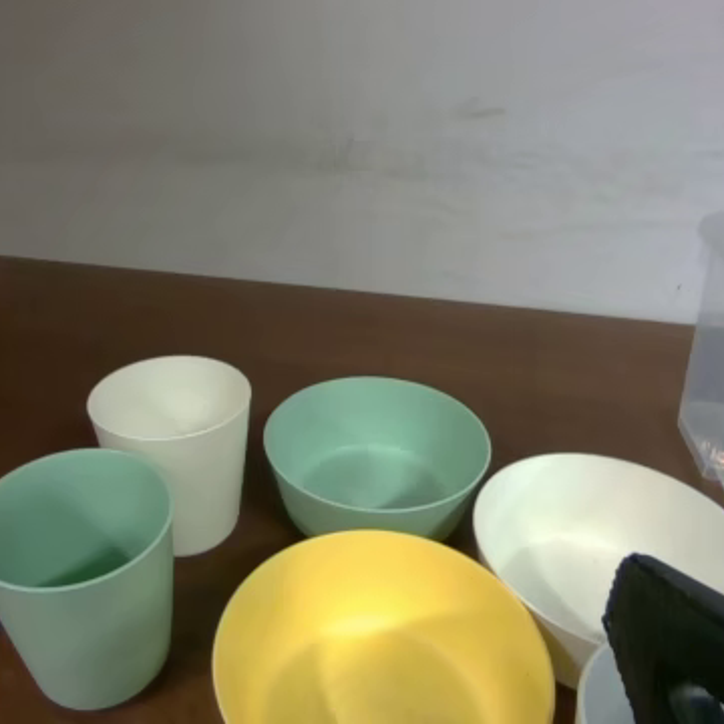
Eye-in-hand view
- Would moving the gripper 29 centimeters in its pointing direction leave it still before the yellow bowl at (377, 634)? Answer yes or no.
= no
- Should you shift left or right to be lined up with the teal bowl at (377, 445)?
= right
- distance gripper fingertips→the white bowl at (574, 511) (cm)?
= 28.7
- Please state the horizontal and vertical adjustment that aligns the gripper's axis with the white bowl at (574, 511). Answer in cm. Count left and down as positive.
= [-14.1, 14.7]
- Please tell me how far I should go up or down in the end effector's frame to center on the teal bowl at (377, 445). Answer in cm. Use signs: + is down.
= 15.3
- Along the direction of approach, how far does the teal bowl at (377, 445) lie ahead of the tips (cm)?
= 27.4
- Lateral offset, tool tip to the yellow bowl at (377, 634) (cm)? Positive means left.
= -3.2
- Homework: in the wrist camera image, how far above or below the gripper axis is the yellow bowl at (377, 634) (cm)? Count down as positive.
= 16.1
